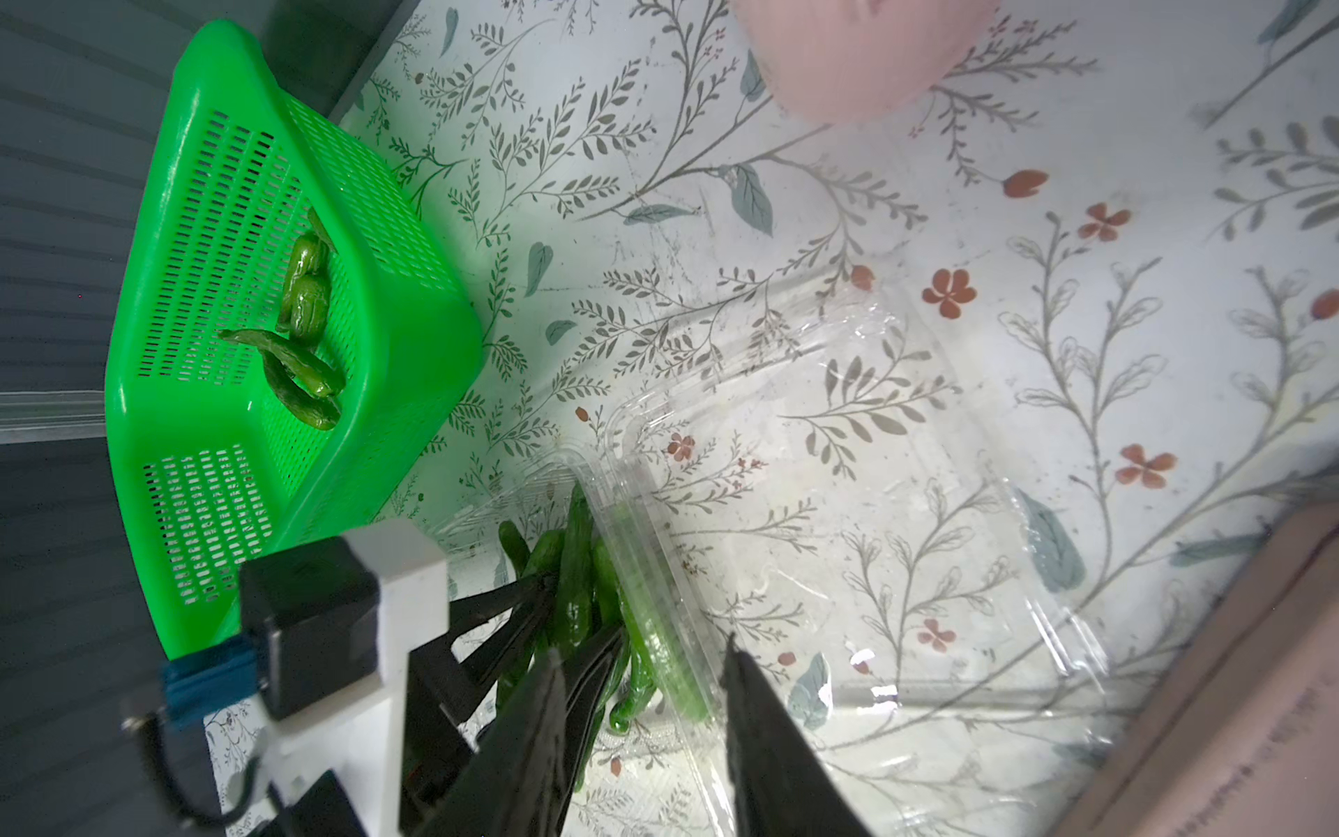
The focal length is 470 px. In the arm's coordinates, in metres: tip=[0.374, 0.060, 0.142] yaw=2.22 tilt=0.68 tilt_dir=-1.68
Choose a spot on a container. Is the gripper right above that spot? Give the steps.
Container: pixel (848, 588)
Where the gripper would land: (803, 527)
Error right in the picture ≈ 0.019 m
Error up in the picture ≈ -0.022 m
Picture right, in the arm's axes = (cos(yaw), sin(yaw)) = (cos(2.22), sin(2.22)) = (-0.605, 0.797)
Picture up, in the arm's axes = (-sin(yaw), cos(yaw)) = (-0.797, -0.605)
Move = error right × picture right + error up × picture up = 0.019 × (-0.605, 0.797) + (-0.022) × (-0.797, -0.605) = (0.006, 0.028) m
Goal = tip + move = (0.374, 0.060) + (0.006, 0.028) = (0.380, 0.088) m
Distance to move = √(0.006² + 0.028²) = 0.029 m
Lined up (within 0.02 m)? 0.029 ≥ 0.02, so no
